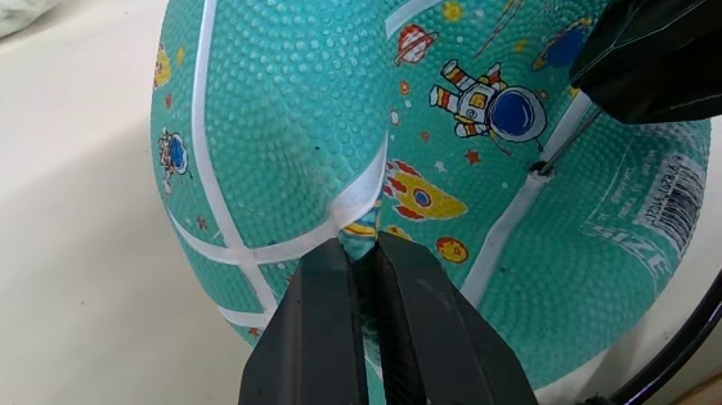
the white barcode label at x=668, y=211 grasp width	1.4 cm.
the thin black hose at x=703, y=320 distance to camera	18.3 cm.
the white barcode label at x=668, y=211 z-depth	13.9 cm.
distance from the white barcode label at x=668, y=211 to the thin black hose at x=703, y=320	7.5 cm.
